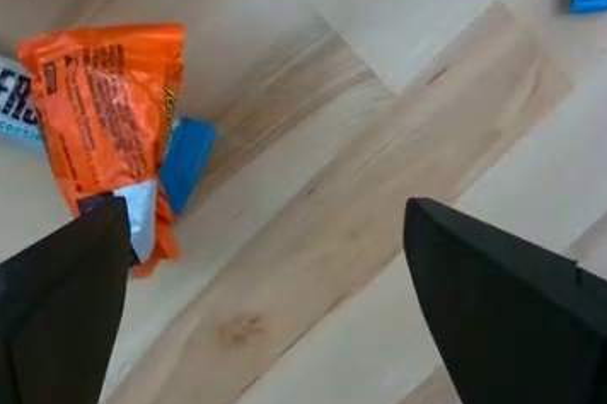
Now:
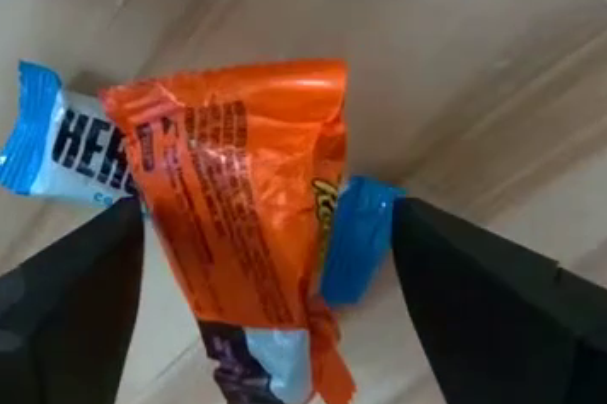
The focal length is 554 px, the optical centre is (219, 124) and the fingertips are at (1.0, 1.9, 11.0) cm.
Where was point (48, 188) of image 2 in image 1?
out of view
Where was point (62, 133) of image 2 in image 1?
out of view
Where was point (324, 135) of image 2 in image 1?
[170, 63]
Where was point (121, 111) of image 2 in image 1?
[33, 54]
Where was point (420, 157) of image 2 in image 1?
[223, 109]
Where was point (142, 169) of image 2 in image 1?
[46, 93]
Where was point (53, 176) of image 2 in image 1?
out of view
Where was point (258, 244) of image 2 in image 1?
[128, 126]
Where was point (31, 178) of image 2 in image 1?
out of view
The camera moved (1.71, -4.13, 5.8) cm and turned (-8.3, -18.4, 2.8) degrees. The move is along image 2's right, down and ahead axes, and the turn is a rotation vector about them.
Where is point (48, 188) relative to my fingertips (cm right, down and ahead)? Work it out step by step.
Match in image 1: out of view, so can't triangulate
Depth ≈ 13.3 cm
Right of the camera = (x - centre x) · depth / focal length = (48 - 219) · 13.3 / 554 = -4.1 cm
Down from the camera = (y - centre y) · depth / focal length = (188 - 124) · 13.3 / 554 = 1.5 cm
From the fingertips = (right, down, depth) - fingertips = (-4.1, 1.5, 13.3) - (1.0, 1.9, 11.0) = (-5.1, -0.4, 2.3) cm
Between the fingers? no
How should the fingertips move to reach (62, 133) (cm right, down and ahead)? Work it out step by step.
Match in image 1: out of view, so can't triangulate
Depth ≈ 12.8 cm
Right of the camera = (x - centre x) · depth / focal length = (62 - 219) · 12.8 / 554 = -3.6 cm
Down from the camera = (y - centre y) · depth / focal length = (133 - 124) · 12.8 / 554 = 0.2 cm
From the fingertips = (right, down, depth) - fingertips = (-3.6, 0.2, 12.8) - (1.0, 1.9, 11.0) = (-4.6, -1.7, 1.8) cm
Between the fingers? no
